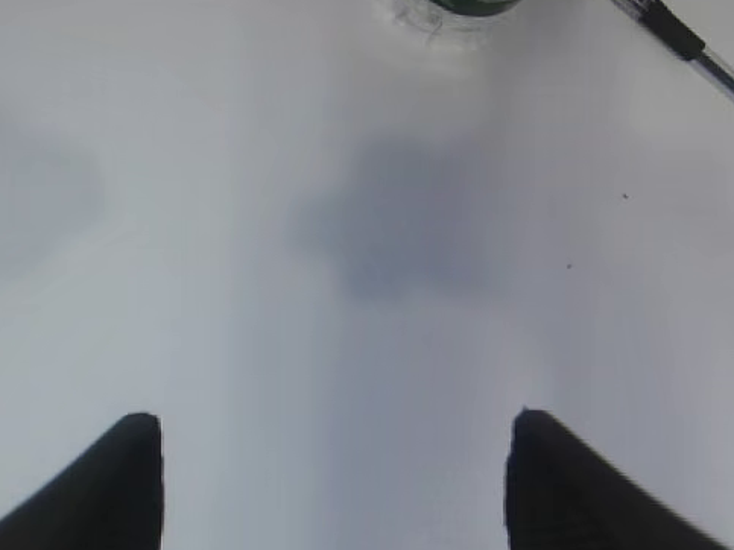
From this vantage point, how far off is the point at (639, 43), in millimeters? Roughly 338 mm from the viewpoint.
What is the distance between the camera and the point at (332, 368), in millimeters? The camera is 298 mm from the point at (332, 368).
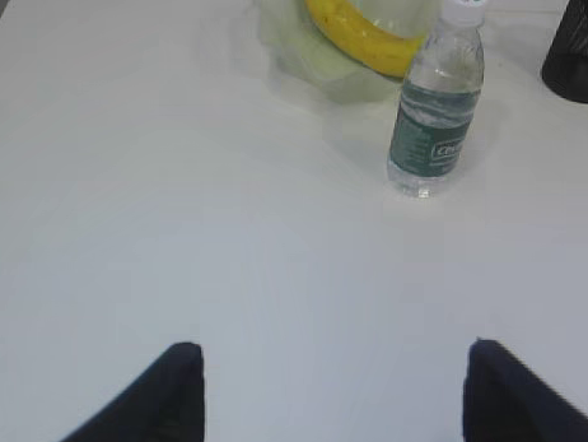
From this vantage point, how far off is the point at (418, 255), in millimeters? Roughly 506 mm from the viewpoint.
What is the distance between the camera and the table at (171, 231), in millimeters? The camera is 515 mm from the table at (171, 231).
